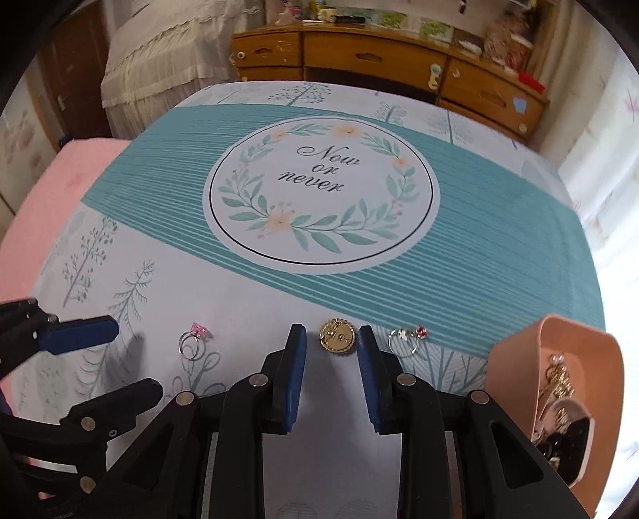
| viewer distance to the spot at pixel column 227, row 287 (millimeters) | 141 |
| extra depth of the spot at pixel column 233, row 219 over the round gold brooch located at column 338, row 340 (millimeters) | 41 |
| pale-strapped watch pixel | not found |
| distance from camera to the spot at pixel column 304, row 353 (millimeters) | 111 |
